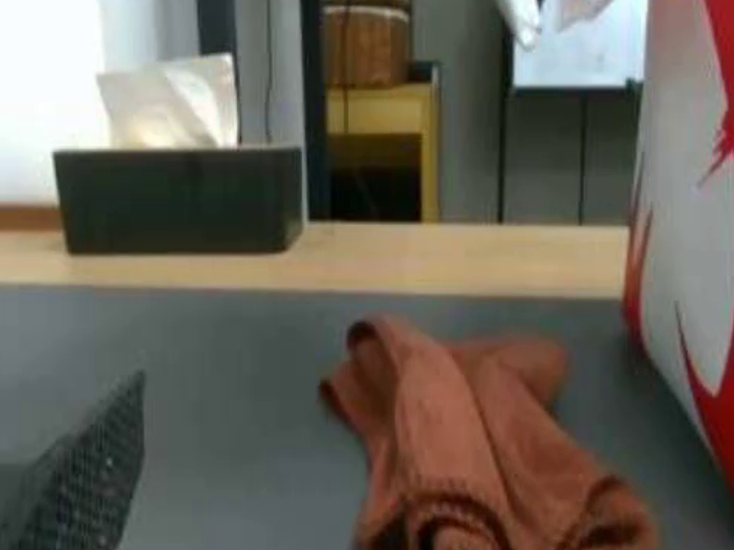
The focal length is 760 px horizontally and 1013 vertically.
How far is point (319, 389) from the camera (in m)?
0.43
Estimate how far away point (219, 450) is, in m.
0.38
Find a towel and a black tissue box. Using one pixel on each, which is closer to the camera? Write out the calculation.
Towel: pixel (496, 527), depth ~ 27.0 cm
Black tissue box: pixel (129, 202), depth ~ 75.5 cm
Depths: 27.0 < 75.5
Answer: towel
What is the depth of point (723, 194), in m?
0.33
